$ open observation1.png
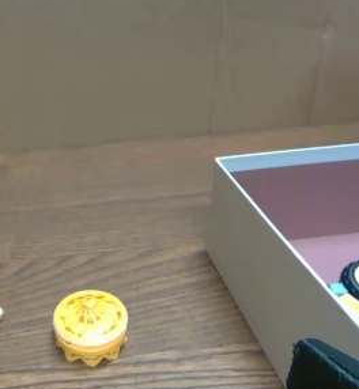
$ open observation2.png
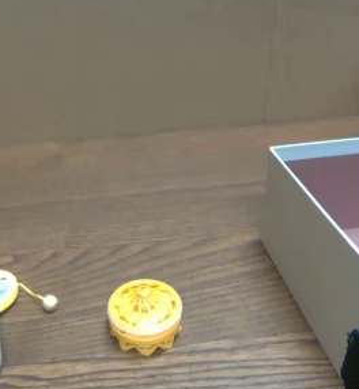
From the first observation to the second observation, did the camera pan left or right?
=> Left.
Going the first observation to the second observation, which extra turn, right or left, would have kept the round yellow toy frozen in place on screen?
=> Right.
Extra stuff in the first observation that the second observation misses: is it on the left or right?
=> Right.
